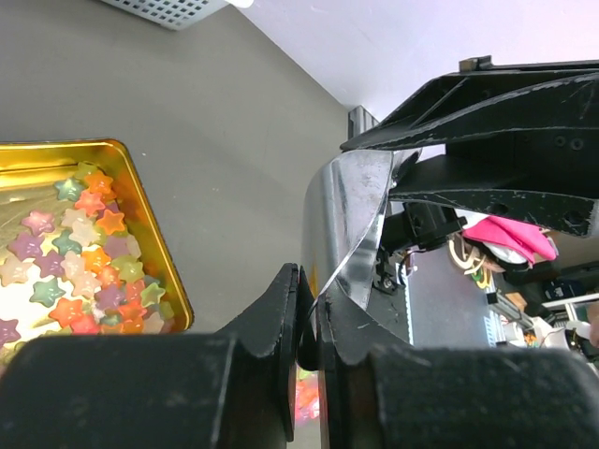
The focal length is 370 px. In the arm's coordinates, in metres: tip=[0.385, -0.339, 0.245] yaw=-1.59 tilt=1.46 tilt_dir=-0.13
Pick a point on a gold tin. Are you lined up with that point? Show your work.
Gold tin: at (32, 167)
Where the gripper would land if lowered vertically: (306, 272)
Gap right in the image ≈ -0.105 m
Gap up in the image ≈ 0.125 m
Image right, in the arm's axes = (cos(yaw), sin(yaw)) = (cos(-1.59), sin(-1.59)) = (-0.019, -1.000)
Image up, in the arm's axes = (-sin(yaw), cos(yaw)) = (1.000, -0.019)
Move = gap right * image right + gap up * image up = -0.105 * (-0.019, -1.000) + 0.125 * (1.000, -0.019) = (0.127, 0.103) m
New position = tip + move = (0.385, -0.339) + (0.127, 0.103) = (0.512, -0.236) m
Distance to move = sqrt(0.127^2 + 0.103^2) = 0.164 m
Lined up (within 0.02 m)? 0.164 >= 0.02, so no
